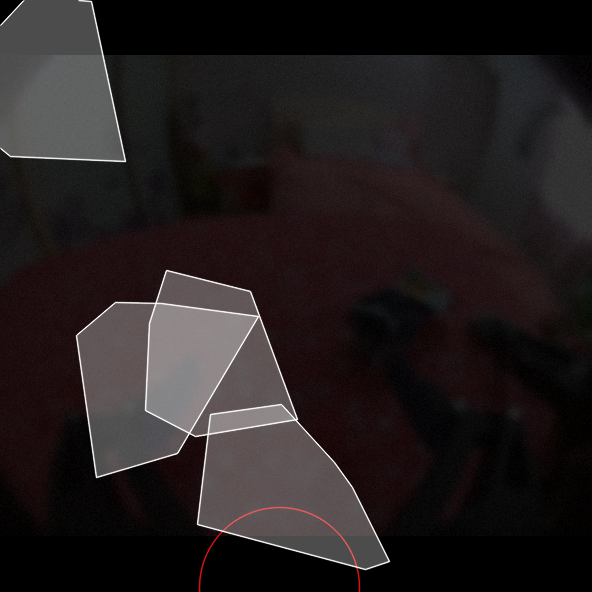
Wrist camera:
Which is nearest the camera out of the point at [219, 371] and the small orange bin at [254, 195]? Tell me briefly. Going with the point at [219, 371].
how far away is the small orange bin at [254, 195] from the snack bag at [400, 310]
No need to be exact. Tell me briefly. About 1561 millimeters apart.
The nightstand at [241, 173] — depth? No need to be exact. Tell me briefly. Maybe 1508 millimeters.
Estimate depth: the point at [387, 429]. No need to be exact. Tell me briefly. Close to 127 millimeters.
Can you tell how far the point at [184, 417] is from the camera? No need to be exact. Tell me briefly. Maybe 127 millimeters.
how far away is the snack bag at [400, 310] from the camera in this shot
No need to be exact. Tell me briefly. That's 161 millimeters.
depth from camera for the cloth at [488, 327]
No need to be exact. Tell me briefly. Around 164 millimeters.
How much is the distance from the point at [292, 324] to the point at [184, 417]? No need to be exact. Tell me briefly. roughly 113 millimeters
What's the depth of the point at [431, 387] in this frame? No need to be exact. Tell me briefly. 76 millimeters.
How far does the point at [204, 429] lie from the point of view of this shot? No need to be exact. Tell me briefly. Maybe 124 millimeters.
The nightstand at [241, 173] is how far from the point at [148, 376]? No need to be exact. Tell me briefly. My estimate is 1712 millimeters.
